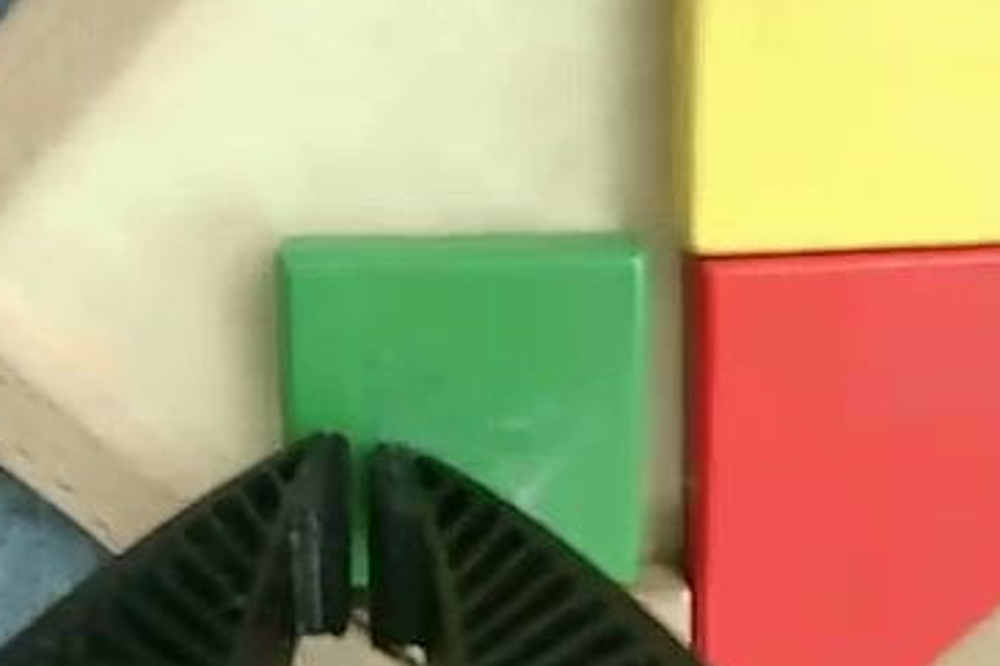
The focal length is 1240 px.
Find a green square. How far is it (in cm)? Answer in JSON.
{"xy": [488, 350], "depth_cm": 11.5}
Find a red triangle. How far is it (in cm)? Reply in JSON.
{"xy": [929, 419], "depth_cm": 11.8}
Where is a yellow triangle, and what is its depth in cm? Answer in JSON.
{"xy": [960, 45], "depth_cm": 10.9}
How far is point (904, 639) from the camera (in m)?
0.12
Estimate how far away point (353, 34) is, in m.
0.12
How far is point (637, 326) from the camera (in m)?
0.12
